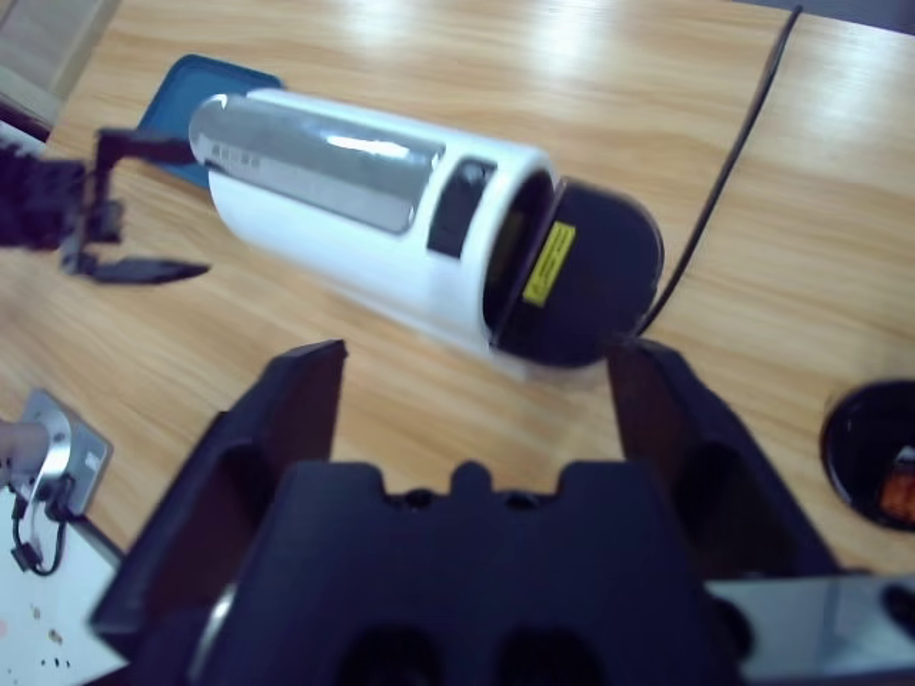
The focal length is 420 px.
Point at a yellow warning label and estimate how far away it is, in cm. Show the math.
Location: (561, 239)
Endpoints: (531, 303), (567, 224)
Apparent size = sqrt((567 - 531)^2 + (303 - 224)^2) = 87 px
True size: about 4.9 cm
Depth = focal length * true size / apparent size = 420 * 4.9 / 87 = 23.7 cm
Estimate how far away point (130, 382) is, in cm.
54.2
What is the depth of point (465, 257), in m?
0.196
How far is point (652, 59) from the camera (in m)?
0.413
